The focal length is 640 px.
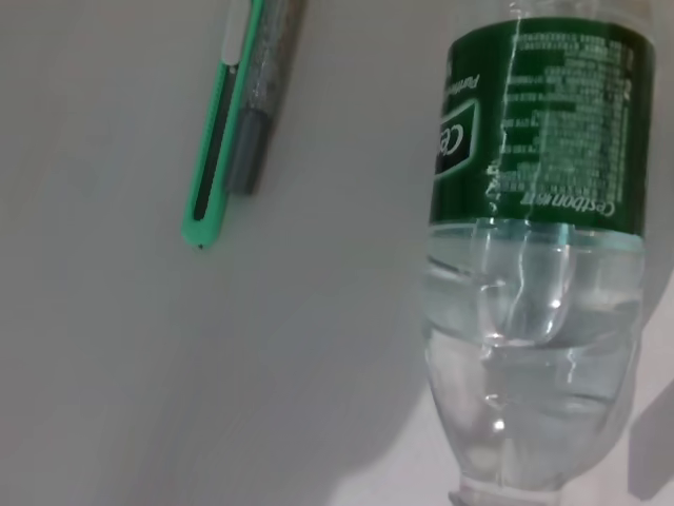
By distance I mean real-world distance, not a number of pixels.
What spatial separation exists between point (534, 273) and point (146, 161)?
0.178 meters

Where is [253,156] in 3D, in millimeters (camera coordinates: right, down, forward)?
(-36, -39, 251)

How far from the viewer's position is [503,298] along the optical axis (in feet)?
0.585

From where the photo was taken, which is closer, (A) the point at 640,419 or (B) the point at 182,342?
(A) the point at 640,419

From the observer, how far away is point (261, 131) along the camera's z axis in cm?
25.2

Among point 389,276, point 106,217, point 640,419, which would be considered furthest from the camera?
point 106,217

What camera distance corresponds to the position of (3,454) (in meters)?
0.287

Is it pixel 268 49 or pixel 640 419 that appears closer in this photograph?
pixel 640 419

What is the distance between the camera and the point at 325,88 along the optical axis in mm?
252

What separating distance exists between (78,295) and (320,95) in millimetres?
138

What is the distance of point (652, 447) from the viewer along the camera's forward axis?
0.198 metres

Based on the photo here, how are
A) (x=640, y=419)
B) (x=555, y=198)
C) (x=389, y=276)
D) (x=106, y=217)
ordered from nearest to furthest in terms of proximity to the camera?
(x=555, y=198), (x=640, y=419), (x=389, y=276), (x=106, y=217)

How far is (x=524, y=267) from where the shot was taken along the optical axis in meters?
0.176

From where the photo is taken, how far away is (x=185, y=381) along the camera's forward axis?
25.9 centimetres

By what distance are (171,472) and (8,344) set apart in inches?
4.04

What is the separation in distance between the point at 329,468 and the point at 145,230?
12.6 cm

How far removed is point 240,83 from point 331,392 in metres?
0.126

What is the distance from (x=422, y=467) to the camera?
0.221 metres

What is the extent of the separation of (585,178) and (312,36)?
133 mm

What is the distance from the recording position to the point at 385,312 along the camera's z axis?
0.764ft

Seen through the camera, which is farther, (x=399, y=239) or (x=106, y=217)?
(x=106, y=217)

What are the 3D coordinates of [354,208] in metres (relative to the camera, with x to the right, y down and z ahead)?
(0.004, -0.018, 0.242)

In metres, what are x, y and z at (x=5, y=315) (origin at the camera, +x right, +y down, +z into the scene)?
(-0.156, 0.028, 0.296)
